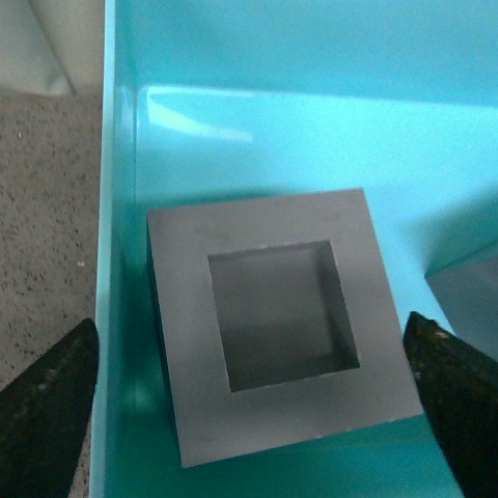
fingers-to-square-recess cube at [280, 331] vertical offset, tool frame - down by 37 mm
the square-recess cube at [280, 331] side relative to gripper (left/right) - right
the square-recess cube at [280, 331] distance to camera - 157 mm
